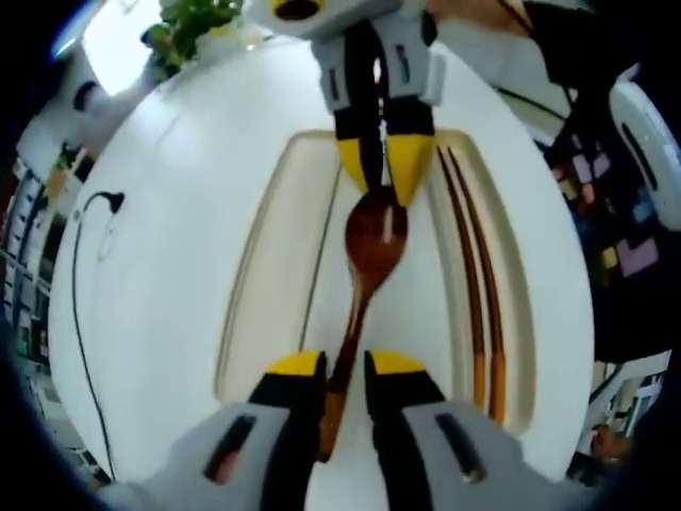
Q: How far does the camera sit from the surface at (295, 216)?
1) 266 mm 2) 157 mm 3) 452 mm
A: 2)
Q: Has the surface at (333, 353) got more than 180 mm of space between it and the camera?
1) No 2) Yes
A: 1)
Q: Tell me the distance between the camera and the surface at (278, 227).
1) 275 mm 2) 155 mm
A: 2)
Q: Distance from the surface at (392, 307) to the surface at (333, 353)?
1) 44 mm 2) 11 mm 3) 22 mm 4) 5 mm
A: 1)
